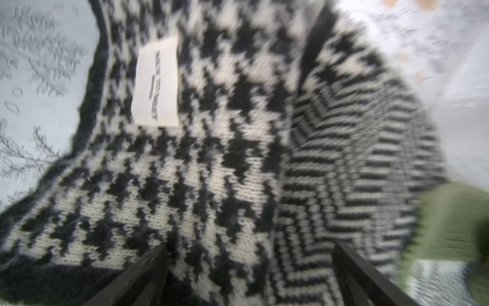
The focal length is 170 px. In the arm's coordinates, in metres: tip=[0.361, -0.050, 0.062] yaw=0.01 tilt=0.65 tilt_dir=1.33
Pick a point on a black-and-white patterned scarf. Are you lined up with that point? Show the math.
Black-and-white patterned scarf: at (212, 158)
Where the gripper would land if lowered vertically: (247, 251)
Gap right in the image ≈ -0.021 m
Gap up in the image ≈ 0.046 m
Image right, in the arm's axes = (cos(yaw), sin(yaw)) = (cos(0.01), sin(0.01)) = (1.000, 0.010)
Image up, in the arm's axes = (-sin(yaw), cos(yaw)) = (-0.010, 1.000)
Move = gap right × image right + gap up × image up = -0.021 × (1.000, 0.010) + 0.046 × (-0.010, 1.000) = (-0.021, 0.046) m
Target = tip + move = (0.361, -0.050) + (-0.021, 0.046) = (0.340, -0.004) m
Length of the move = √((-0.021)² + 0.046²) = 0.051 m
Lined up (within 0.02 m)? 0.051 ≥ 0.02, so no
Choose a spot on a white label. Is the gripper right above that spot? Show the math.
White label: at (155, 82)
Where the gripper would land if lowered vertically: (247, 251)
Gap right in the image ≈ -0.056 m
Gap up in the image ≈ 0.093 m
Image right, in the arm's axes = (cos(yaw), sin(yaw)) = (cos(0.01), sin(0.01)) = (1.000, 0.010)
Image up, in the arm's axes = (-sin(yaw), cos(yaw)) = (-0.010, 1.000)
Move = gap right × image right + gap up × image up = -0.056 × (1.000, 0.010) + 0.093 × (-0.010, 1.000) = (-0.057, 0.092) m
Target = tip + move = (0.361, -0.050) + (-0.057, 0.092) = (0.304, 0.042) m
Length of the move = √((-0.057)² + 0.092²) = 0.108 m
Lined up (within 0.02 m)? 0.108 ≥ 0.02, so no
